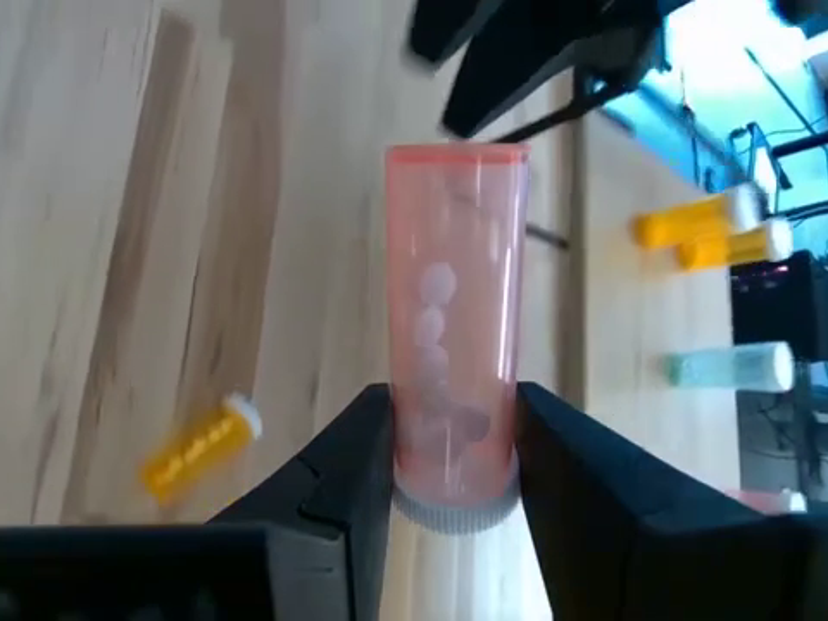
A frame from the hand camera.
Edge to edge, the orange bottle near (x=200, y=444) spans 2.8 cm.
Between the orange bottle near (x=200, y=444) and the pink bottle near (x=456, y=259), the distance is 25.3 cm.
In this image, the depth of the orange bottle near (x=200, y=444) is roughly 30.1 cm.
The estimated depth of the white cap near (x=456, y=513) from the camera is 9.6 cm.
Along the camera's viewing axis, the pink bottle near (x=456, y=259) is 9.3 cm out.
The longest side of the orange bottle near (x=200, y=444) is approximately 6.8 cm.
